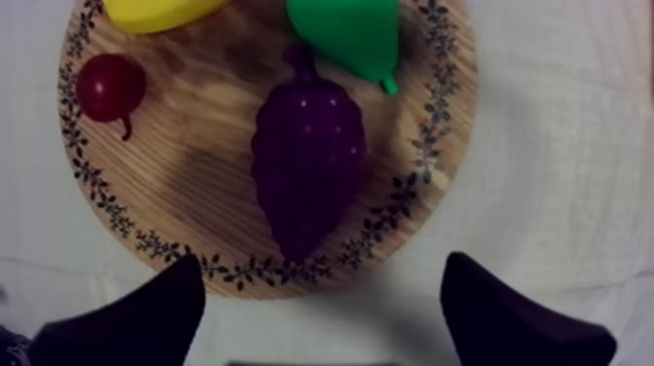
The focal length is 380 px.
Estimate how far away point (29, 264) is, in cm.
27.8
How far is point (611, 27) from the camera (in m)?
0.22
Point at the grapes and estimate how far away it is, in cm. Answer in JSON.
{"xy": [308, 165], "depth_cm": 19.6}
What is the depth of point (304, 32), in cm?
18.9
